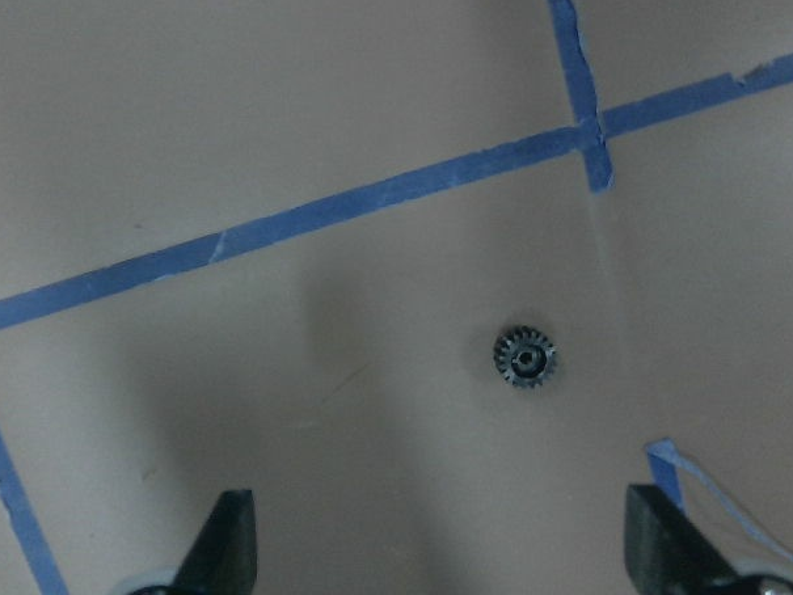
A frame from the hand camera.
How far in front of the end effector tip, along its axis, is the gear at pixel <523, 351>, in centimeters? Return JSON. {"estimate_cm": 6.9}
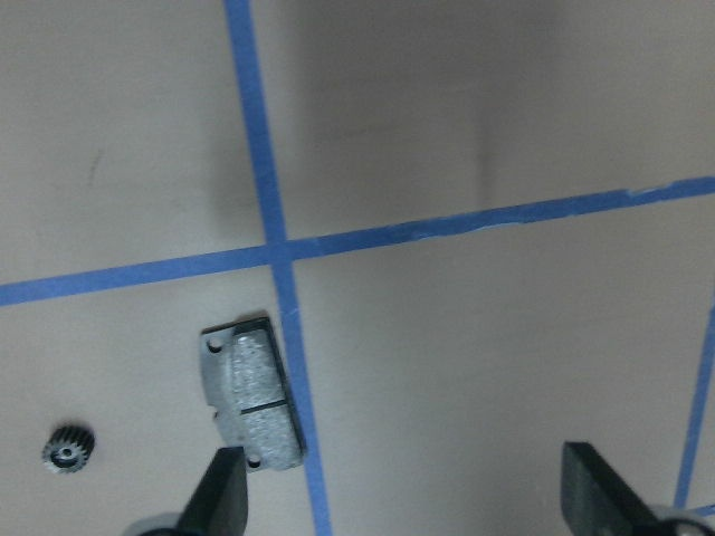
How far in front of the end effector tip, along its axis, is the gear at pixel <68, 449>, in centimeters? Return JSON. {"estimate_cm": 9.6}
